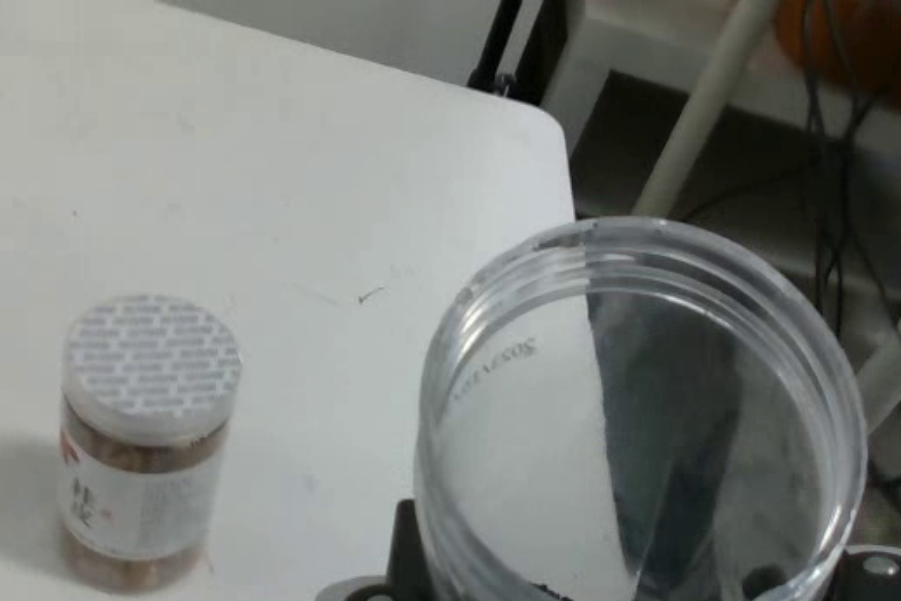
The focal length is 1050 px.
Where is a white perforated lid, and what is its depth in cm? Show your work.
Location: (149, 361)
Opposite edges: (63, 371), (239, 371)
Apparent span = 239 − 63 = 176 px
Real span ≈ 6.2 cm
Depth = focal length × real span ÷ apparent span = 1050 × 6.2 ÷ 176 = 37.0 cm
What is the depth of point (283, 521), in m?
0.50
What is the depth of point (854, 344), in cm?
142.3
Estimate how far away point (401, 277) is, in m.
0.64
